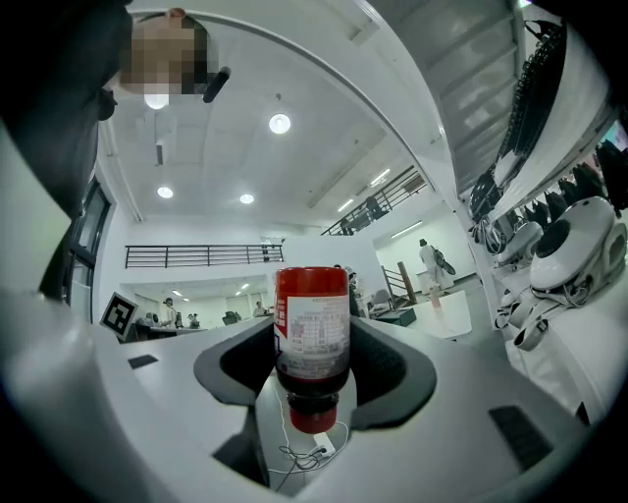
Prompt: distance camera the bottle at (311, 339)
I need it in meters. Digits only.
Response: 0.092

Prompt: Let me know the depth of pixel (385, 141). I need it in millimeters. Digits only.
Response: 5099

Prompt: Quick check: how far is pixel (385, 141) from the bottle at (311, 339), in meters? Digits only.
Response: 7.302

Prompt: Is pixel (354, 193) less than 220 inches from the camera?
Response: no

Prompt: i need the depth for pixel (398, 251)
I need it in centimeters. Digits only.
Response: 520.1

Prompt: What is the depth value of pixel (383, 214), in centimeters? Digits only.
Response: 480.1

